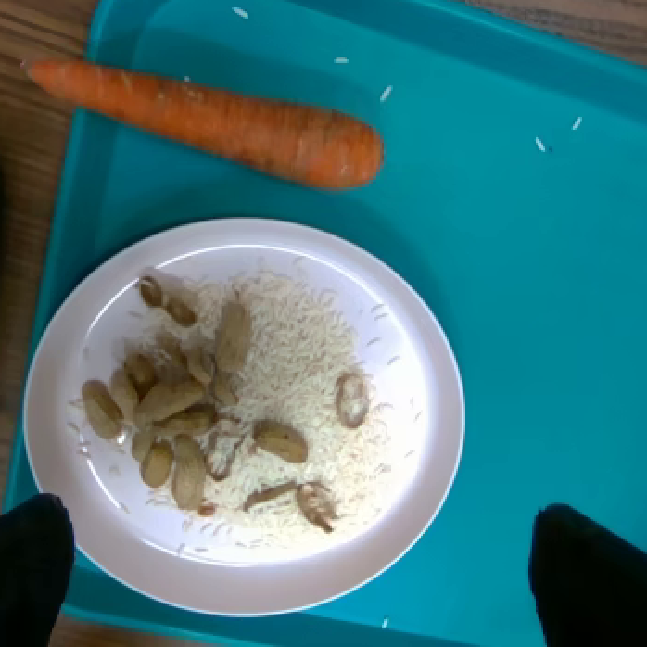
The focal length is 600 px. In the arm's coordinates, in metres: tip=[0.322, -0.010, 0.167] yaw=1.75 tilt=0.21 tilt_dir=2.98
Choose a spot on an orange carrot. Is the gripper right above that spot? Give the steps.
Orange carrot: at (316, 147)
Spot straight below the gripper: (274, 294)
Gap right in the picture ≈ 0.015 m
Gap up in the picture ≈ 0.060 m
Picture right, in the arm's axes = (cos(yaw), sin(yaw)) = (cos(1.75), sin(1.75)) = (-0.178, 0.984)
Picture up, in the arm's axes = (-sin(yaw), cos(yaw)) = (-0.984, -0.178)
Move = gap right * picture right + gap up * picture up = 0.015 * (-0.178, 0.984) + 0.060 * (-0.984, -0.178) = (-0.062, 0.004) m
New position = tip + move = (0.322, -0.010) + (-0.062, 0.004) = (0.260, -0.006) m
Distance to move = sqrt((-0.062)^2 + 0.004^2) = 0.062 m
Lined up (within 0.02 m)? 0.062 >= 0.02, so no
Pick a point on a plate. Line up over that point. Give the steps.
Plate: at (151, 545)
Spot straight below the gripper: (274, 294)
Gap right in the picture ≈ -0.059 m
Gap up in the picture ≈ -0.123 m
Picture right, in the arm's axes = (cos(yaw), sin(yaw)) = (cos(1.75), sin(1.75)) = (-0.178, 0.984)
Picture up, in the arm's axes = (-sin(yaw), cos(yaw)) = (-0.984, -0.178)
Move = gap right * picture right + gap up * picture up = -0.059 * (-0.178, 0.984) + (-0.123) * (-0.984, -0.178) = (0.132, -0.036) m
New position = tip + move = (0.322, -0.010) + (0.132, -0.036) = (0.454, -0.046) m
Distance to move = sqrt(0.132^2 + (-0.036)^2) = 0.137 m
Lined up before the move (within 0.02 m)? 0.137 >= 0.02, so no
